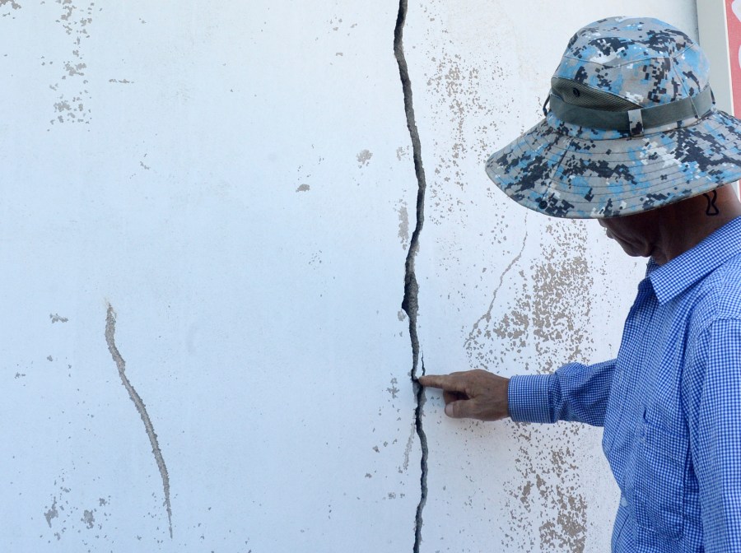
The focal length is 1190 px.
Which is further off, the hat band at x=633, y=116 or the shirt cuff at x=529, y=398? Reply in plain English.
The shirt cuff, by depth.
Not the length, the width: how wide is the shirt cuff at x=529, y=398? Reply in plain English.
The shirt cuff at x=529, y=398: about 0.08 m.
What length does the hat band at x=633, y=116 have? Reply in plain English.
0.23 m or so.
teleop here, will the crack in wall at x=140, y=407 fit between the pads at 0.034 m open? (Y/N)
Y
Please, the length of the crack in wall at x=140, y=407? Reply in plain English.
Around 0.41 m, longest side.
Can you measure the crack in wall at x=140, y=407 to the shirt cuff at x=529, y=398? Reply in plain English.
Straight line: 0.69 m.
